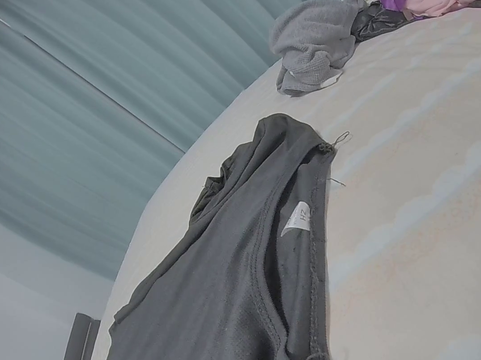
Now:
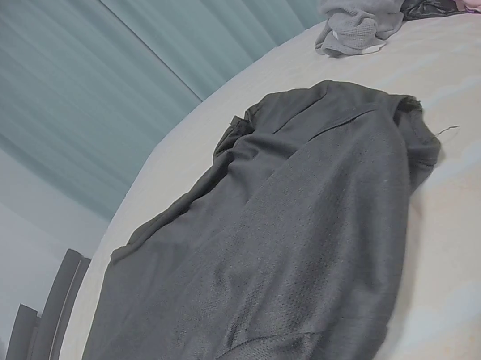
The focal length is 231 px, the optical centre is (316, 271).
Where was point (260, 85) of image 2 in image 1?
[232, 135]
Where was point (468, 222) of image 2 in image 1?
[449, 271]
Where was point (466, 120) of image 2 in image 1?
[432, 147]
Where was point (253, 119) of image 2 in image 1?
[228, 172]
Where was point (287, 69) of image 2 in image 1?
[254, 114]
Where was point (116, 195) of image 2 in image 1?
[116, 256]
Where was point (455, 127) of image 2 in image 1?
[422, 158]
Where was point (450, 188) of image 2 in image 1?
[426, 232]
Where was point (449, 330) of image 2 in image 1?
out of view
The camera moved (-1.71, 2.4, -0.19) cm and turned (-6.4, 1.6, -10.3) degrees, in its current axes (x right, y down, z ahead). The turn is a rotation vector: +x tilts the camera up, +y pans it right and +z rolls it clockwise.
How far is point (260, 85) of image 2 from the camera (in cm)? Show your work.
Same point in image 1: (232, 135)
Lens distortion: too large to triangulate
Estimated depth ≈ 43.4 cm
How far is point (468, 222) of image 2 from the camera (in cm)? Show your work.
Same point in image 1: (449, 271)
Lens distortion: too large to triangulate
Estimated depth ≈ 10.2 cm
